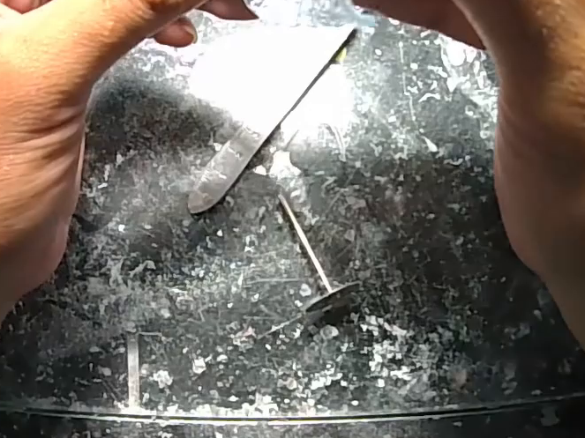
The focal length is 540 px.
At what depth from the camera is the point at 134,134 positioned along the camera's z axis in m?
0.208

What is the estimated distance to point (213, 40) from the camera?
0.710ft

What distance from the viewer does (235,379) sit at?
0.197m

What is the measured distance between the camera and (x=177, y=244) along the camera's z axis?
20.1cm

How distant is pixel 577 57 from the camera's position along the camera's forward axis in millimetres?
75

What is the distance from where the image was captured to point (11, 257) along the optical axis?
11.8cm
